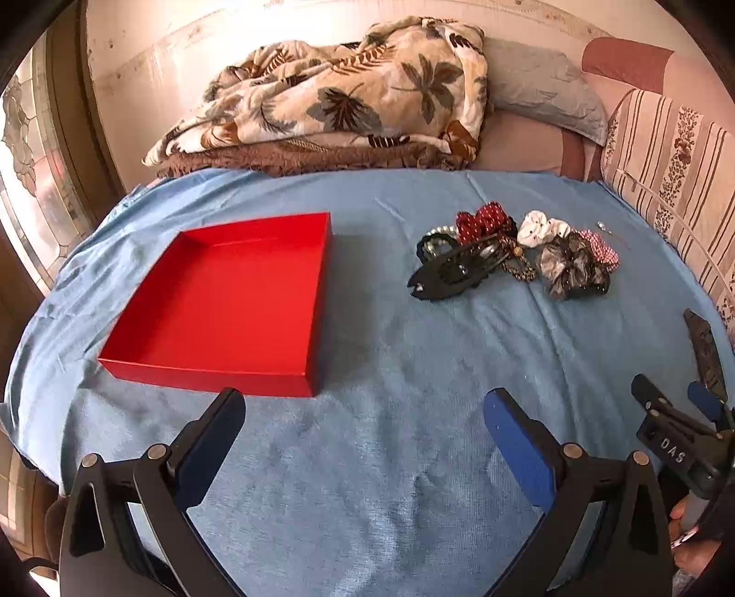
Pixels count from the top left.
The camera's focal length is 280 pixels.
(1) Tell me if the empty red tray @ 221,303 is beyond 610 millimetres from the camera. (yes/no)
Solution: No
(2) What depth does the camera see the red dotted scrunchie @ 483,221 at? (Unit: millimetres) Roughly is fine. Leave out the unit.
Solution: 310
(3) Give the depth of the leaf-print blanket @ 336,97 relative to the camera. (Unit: millimetres) Roughly is fine. Leave out the unit.
Solution: 437
(4) The white scrunchie @ 542,228 — depth? (Unit: millimetres) Roughly is fine. Leave out the unit.
Solution: 290
(5) camera to the spot at 245,309 distance pls
(Unit: millimetres) Roughly is fine. Leave out the unit.
Solution: 277
(6) Farther one, the grey scrunchie @ 572,269 or the spot at 327,207?
Solution: spot at 327,207
(7) Depth to the spot at 344,145, please. (Unit: millimetres) Roughly is fine. Leave out the unit.
Solution: 518
(8) For the log: distance between the white scrunchie @ 542,228 and the leaf-print blanket @ 336,97? (Unit: millimetres) Roughly is fine. Leave out the unit.
Solution: 444
